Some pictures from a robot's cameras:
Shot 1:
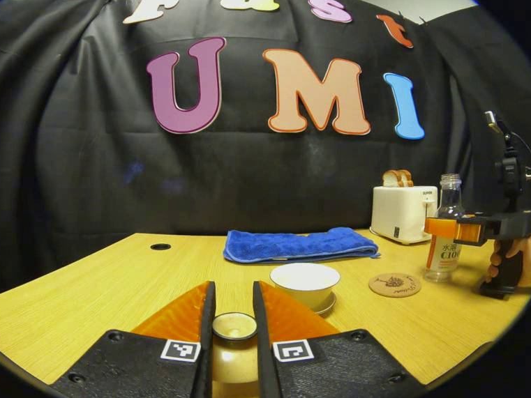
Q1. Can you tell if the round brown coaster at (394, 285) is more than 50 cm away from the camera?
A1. No.

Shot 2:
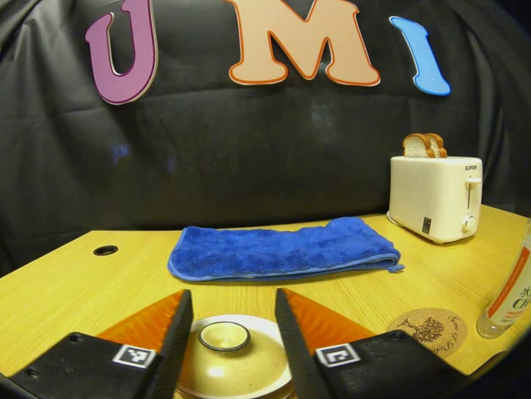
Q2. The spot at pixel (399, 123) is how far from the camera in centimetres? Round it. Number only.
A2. 45

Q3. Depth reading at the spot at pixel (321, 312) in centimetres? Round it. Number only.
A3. 11

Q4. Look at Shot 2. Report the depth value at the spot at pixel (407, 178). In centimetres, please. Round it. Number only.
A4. 41

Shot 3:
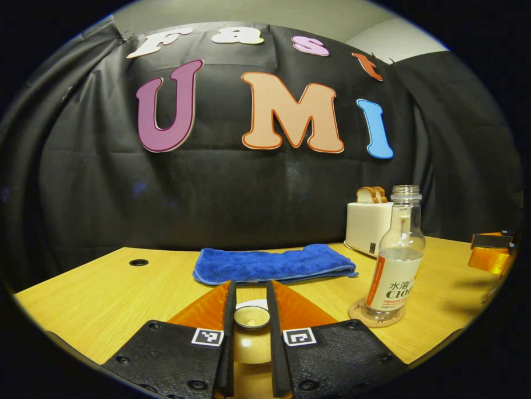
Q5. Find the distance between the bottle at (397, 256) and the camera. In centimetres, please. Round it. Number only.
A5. 15

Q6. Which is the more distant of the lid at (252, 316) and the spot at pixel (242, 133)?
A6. spot at pixel (242, 133)

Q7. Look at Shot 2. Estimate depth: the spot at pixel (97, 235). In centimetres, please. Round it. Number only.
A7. 47

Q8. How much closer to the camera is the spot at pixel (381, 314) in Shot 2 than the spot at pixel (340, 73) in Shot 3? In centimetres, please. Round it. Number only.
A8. 34

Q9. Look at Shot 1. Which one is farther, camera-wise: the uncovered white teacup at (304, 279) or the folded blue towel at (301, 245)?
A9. folded blue towel

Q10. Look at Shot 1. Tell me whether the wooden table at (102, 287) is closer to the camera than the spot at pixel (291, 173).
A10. Yes.

